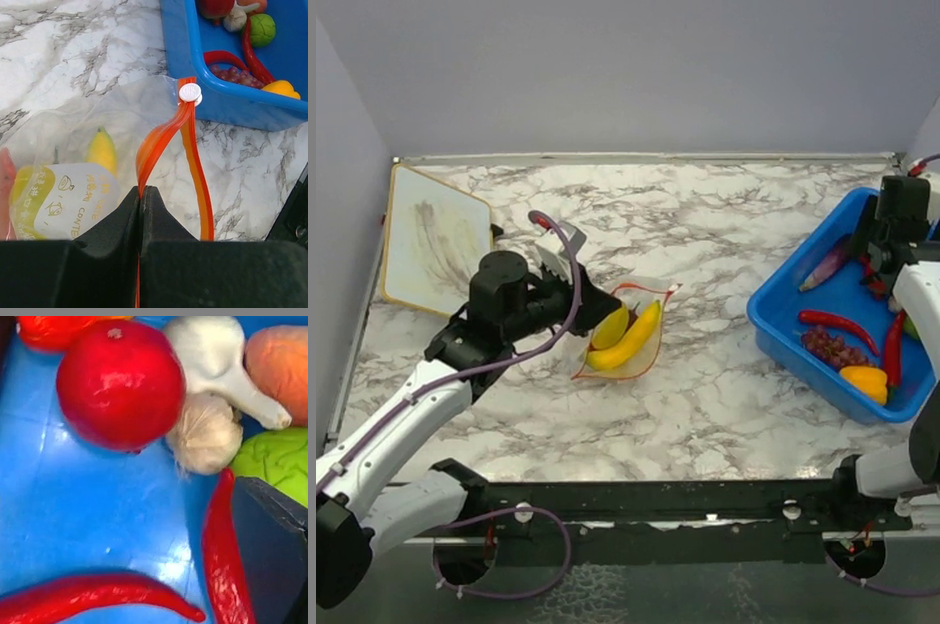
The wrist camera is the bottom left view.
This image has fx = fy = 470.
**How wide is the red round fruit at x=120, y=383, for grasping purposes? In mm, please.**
69 mm

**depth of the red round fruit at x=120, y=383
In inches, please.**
9.3 in

